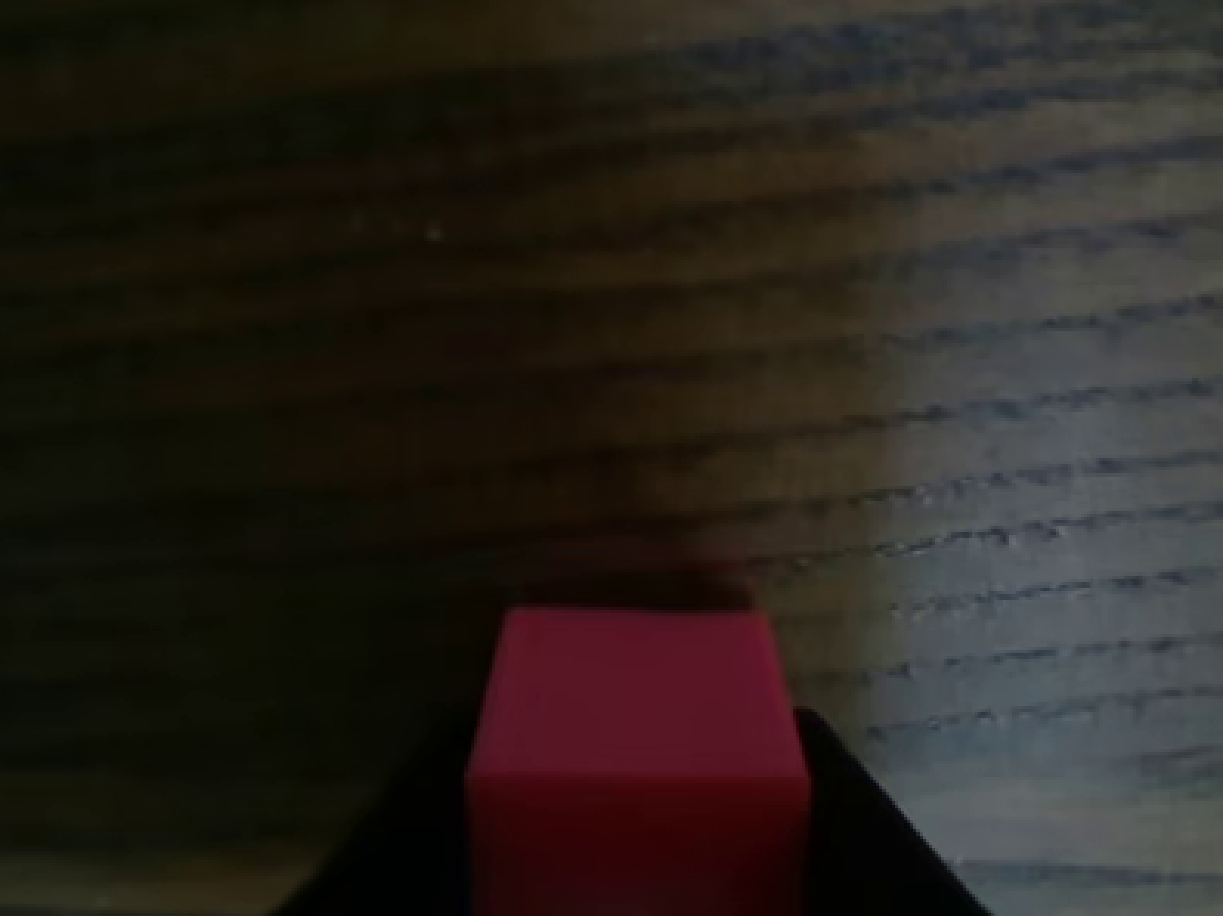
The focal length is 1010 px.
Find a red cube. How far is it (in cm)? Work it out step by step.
Pixel: (633, 775)
Edges: (469, 778), (806, 778)
Apparent size = 806 - 469 = 337 px
Real size ~ 2.6 cm
Distance = focal length * real size / apparent size = 1010 * 2.6 / 337 = 7.8 cm
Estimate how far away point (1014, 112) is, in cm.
9.3
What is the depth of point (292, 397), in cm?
9.4
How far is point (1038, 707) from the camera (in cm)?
10.6
